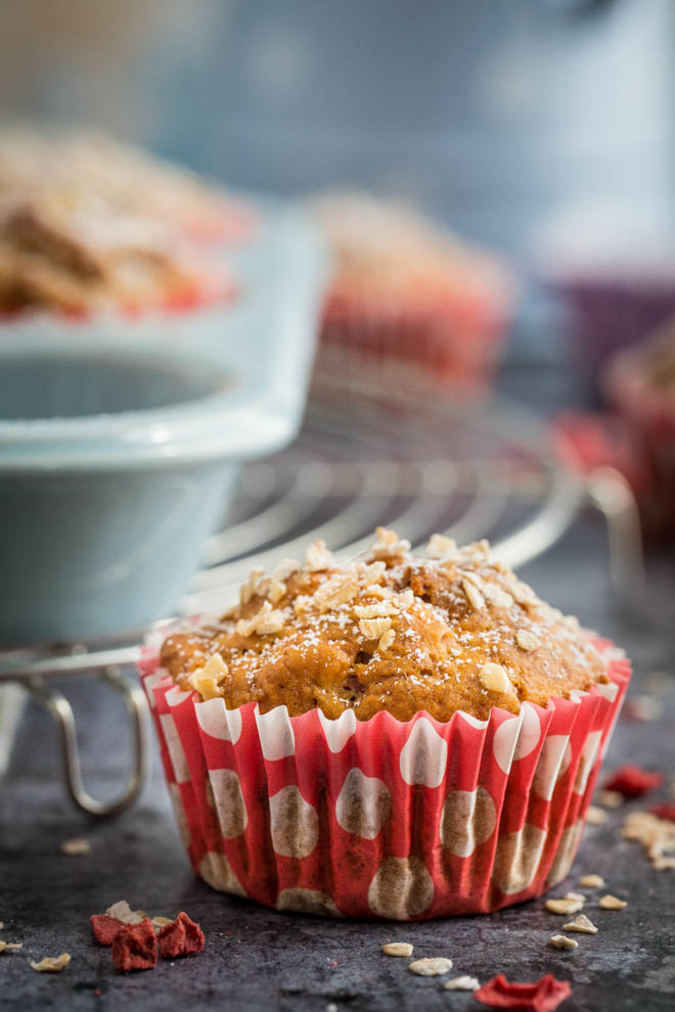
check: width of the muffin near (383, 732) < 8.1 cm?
yes
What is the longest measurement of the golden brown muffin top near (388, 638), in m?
It comes to about 0.057 m.
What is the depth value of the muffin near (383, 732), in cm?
26.5 cm.
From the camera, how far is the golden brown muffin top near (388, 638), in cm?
Estimated at 27.2 cm.
